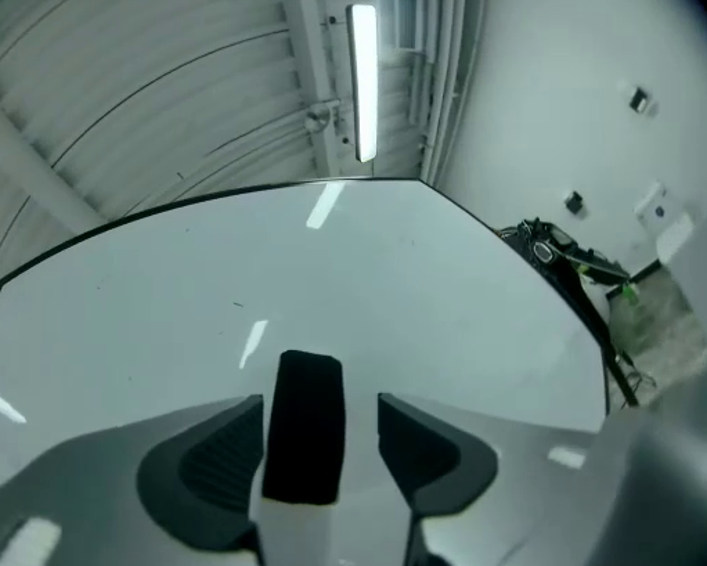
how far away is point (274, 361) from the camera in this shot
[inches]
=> 6.7 in.
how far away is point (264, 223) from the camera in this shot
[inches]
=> 11.7 in.
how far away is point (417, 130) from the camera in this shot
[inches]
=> 81.2 in.
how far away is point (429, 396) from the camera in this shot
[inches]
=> 7.5 in.
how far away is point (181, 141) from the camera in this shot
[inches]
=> 34.6 in.
